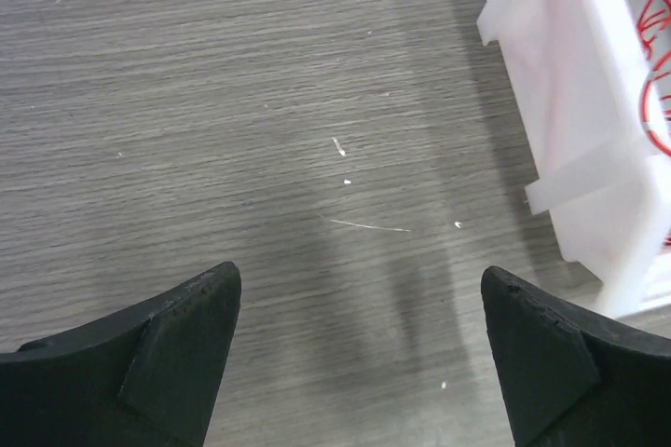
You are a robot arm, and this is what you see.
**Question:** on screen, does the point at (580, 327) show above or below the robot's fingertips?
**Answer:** Below

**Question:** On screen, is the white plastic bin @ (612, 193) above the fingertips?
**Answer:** Yes

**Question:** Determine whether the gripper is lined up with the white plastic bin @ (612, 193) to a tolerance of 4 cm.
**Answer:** No

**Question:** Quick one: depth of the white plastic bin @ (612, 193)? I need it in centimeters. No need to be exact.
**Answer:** 14

